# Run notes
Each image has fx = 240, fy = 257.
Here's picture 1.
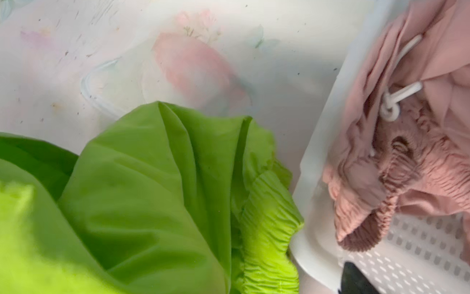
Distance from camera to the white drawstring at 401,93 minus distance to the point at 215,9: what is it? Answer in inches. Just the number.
-7.1
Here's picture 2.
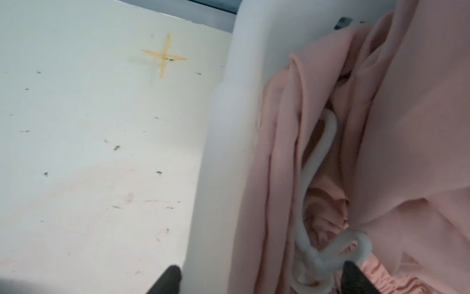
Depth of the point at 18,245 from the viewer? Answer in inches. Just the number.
6.9
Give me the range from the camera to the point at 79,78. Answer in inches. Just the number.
7.6
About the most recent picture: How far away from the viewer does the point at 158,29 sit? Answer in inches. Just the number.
8.0
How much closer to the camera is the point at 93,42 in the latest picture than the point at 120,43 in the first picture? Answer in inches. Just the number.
7.8
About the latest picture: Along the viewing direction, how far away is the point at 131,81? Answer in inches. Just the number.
7.7
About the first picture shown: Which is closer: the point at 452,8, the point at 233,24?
point at 452,8
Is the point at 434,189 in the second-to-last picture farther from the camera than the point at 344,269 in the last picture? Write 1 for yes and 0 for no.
1
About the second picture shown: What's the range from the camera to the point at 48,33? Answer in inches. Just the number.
7.6
